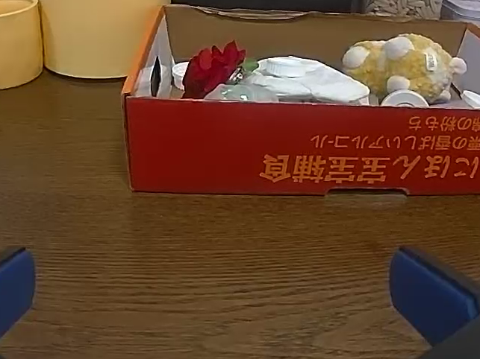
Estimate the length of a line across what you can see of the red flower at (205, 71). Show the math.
Real span: about 5.1 cm
Endpoints: (183, 86), (242, 48)
Span in the image = sqrt((242 - 183)^2 + (86 - 48)^2) = 70 px
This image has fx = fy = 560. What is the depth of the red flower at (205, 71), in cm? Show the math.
Distance from the camera = focal length * real span / span in the image = 560 * 5.1 / 70 = 40.8 cm
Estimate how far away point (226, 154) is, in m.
0.36
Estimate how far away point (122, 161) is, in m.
0.41
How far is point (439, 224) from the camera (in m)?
0.34
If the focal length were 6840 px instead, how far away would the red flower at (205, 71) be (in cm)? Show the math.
Distance from the camera = focal length * real span / span in the image = 6840 * 5.1 / 70 = 498.3 cm
